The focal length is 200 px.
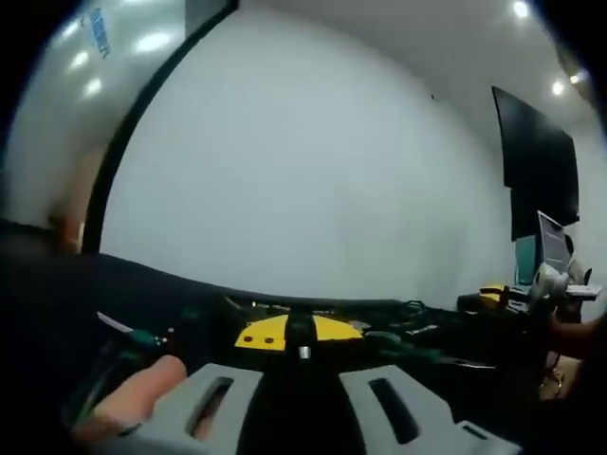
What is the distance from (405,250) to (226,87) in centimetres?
106.1

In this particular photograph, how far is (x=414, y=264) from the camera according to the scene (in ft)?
2.89

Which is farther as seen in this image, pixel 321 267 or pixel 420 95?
pixel 420 95

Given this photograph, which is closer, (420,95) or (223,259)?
(223,259)

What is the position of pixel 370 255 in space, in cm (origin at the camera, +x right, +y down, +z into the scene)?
(25.7, 11.5, 78.3)

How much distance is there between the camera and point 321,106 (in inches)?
29.99

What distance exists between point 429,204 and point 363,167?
476 millimetres

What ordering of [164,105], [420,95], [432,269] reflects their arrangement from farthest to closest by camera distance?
[420,95] > [432,269] > [164,105]

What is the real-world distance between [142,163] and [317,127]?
0.68 meters

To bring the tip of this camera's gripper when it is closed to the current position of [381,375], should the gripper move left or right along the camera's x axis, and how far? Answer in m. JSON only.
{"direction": "right", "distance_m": 0.028}

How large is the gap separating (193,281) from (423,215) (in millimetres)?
1061

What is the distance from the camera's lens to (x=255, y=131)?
0.65 meters

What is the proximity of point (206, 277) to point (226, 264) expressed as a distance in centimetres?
7.7

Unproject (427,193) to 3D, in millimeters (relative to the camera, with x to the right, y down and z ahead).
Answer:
(666, -184, 962)

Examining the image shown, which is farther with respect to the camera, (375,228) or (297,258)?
(375,228)

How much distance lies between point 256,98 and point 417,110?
1.09 metres

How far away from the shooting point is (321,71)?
2.591 feet

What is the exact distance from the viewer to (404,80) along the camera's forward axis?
1073 mm

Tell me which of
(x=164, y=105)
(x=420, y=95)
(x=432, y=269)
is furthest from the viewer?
(x=420, y=95)

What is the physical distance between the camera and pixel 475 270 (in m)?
1.18

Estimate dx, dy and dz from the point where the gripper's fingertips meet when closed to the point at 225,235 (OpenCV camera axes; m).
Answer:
(-0.251, -0.024, 0.464)

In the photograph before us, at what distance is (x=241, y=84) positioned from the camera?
2.090ft

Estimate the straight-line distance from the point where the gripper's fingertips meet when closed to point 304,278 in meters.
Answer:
0.56

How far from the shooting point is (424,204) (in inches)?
37.10

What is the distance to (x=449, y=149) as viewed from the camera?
1.14 m

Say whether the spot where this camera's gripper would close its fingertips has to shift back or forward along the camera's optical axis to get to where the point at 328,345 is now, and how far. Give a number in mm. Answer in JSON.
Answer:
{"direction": "back", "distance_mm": 49}

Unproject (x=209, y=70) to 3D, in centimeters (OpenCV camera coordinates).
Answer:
(-41.8, -66.8, 58.5)
